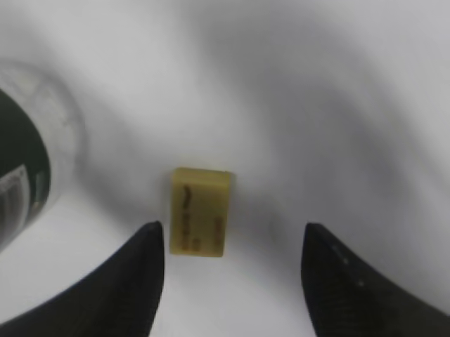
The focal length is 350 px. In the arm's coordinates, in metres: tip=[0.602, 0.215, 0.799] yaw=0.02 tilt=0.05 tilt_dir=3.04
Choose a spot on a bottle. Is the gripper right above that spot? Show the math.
Bottle: at (41, 123)
Where the gripper would land: (233, 214)
Error right in the picture ≈ -0.059 m
Error up in the picture ≈ 0.043 m
Picture right, in the arm's axes = (cos(yaw), sin(yaw)) = (cos(0.02), sin(0.02)) = (1.000, 0.020)
Picture up, in the arm's axes = (-sin(yaw), cos(yaw)) = (-0.020, 1.000)
Move = error right × picture right + error up × picture up = -0.059 × (1.000, 0.020) + 0.043 × (-0.020, 1.000) = (-0.060, 0.042) m
New position = tip + move = (0.602, 0.215) + (-0.060, 0.042) = (0.542, 0.257) m
Distance to move = √((-0.060)² + 0.042²) = 0.073 m
Lined up (within 0.02 m)? 0.073 ≥ 0.02, so no
